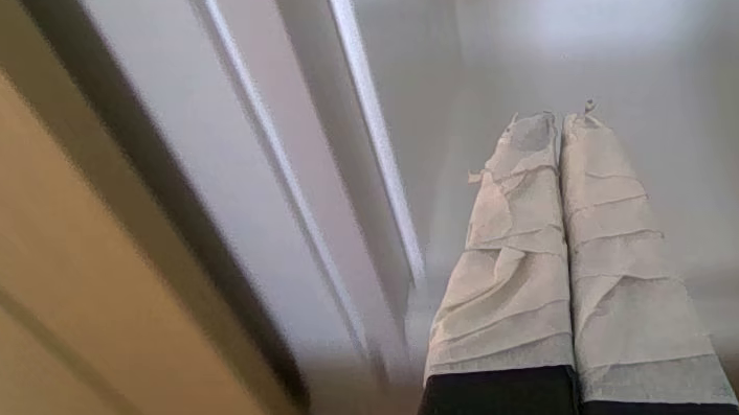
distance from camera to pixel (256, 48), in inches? Roughly 19.4in from the viewpoint.
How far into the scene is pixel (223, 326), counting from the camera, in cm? I'd say 62.1cm.
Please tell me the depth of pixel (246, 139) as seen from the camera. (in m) Somewhere near 0.548m.
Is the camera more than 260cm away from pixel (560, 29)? No
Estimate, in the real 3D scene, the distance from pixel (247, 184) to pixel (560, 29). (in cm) Around 72.4cm.
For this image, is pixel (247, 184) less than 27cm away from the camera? No
